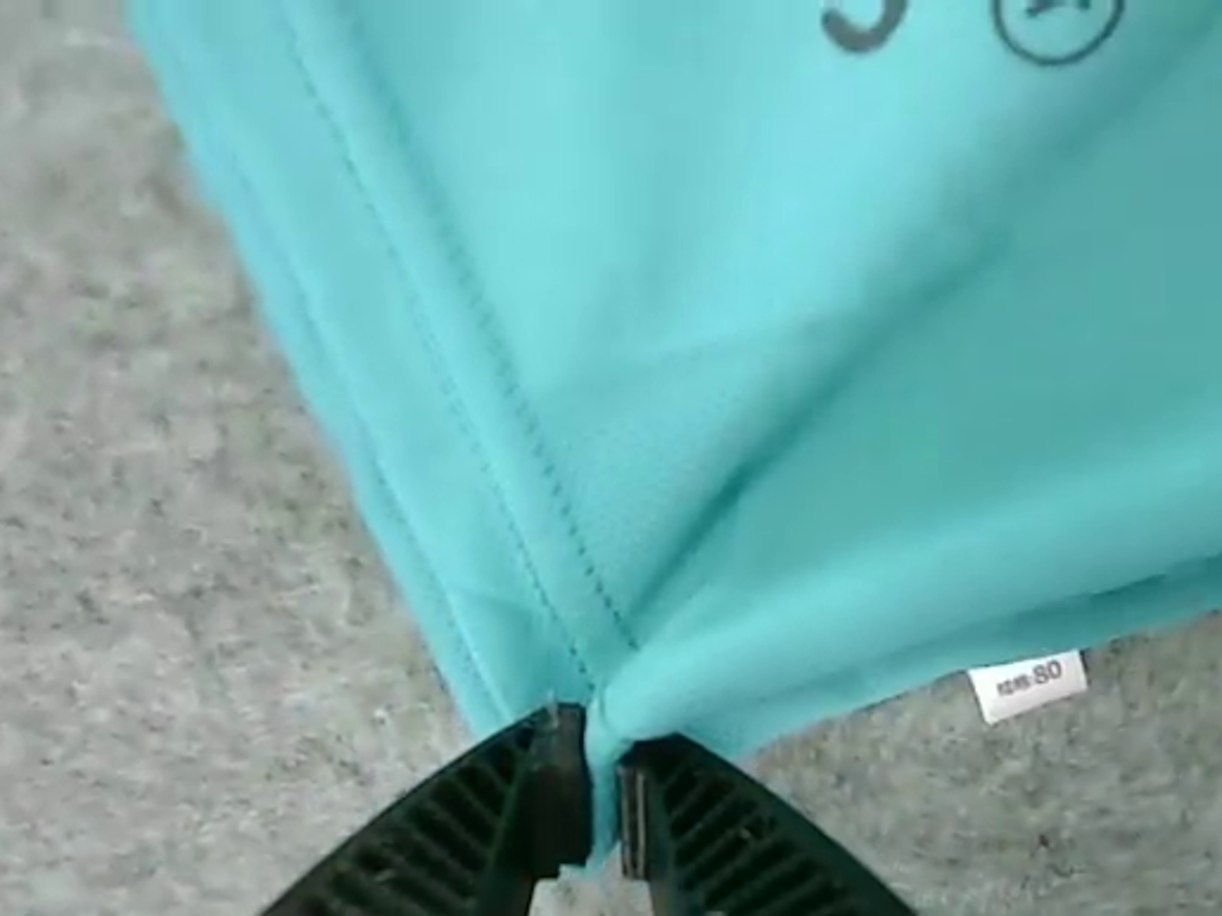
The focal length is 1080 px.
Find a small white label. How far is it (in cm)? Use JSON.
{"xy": [1026, 684], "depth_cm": 14.2}
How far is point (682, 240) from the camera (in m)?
0.118
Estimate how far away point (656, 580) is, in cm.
13.0
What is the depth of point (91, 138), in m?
0.122
